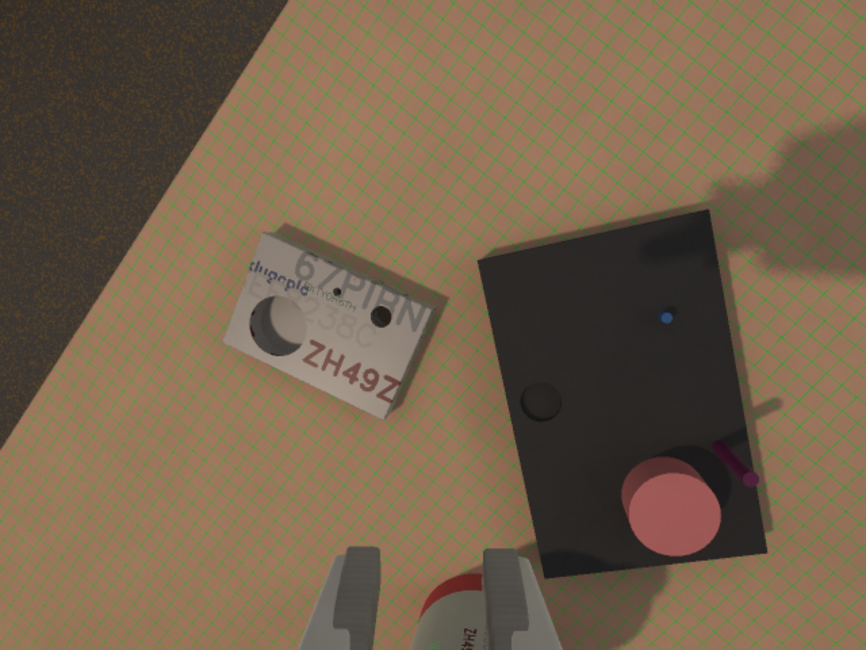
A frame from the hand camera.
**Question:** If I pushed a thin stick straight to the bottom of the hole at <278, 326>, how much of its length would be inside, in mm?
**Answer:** 13 millimeters.

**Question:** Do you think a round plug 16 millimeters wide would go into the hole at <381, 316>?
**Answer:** No.

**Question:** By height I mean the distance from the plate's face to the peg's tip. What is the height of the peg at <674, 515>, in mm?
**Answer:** 19 millimeters.

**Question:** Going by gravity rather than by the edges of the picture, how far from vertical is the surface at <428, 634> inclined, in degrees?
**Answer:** 1 degree.

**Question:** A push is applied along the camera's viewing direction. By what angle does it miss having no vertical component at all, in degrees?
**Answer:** 78 degrees.

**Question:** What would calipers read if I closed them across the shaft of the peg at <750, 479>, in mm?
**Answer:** 6 millimeters.

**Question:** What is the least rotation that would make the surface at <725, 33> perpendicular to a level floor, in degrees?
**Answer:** 90 degrees.

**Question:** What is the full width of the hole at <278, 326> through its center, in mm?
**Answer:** 30 millimeters.

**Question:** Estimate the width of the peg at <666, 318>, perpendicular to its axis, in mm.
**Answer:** 4 millimeters.

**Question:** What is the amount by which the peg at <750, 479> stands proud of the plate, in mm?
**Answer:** 37 millimeters.

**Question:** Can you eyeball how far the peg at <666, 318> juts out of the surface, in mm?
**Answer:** 7 millimeters.

